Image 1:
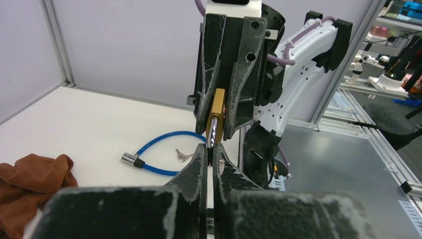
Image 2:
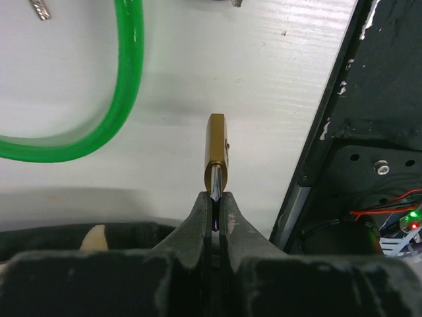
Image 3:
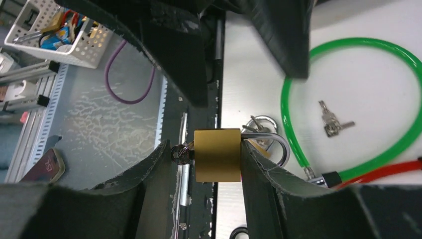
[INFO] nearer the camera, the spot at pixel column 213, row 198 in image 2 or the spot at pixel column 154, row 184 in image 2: The spot at pixel column 213, row 198 in image 2.
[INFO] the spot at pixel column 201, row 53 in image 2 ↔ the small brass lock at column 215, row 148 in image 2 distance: 6 cm.
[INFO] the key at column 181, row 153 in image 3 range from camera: 14 cm.
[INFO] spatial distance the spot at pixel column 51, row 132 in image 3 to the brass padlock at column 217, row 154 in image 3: 58 cm.
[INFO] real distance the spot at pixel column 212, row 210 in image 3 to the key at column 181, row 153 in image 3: 24 cm.
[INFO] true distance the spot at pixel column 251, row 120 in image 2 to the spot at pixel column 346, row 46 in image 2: 7 cm.
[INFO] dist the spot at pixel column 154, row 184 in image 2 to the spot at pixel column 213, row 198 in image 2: 12 cm.
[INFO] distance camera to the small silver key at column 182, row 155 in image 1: 62 cm.
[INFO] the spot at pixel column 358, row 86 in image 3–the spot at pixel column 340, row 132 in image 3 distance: 8 cm.
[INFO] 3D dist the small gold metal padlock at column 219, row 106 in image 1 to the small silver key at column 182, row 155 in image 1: 49 cm.
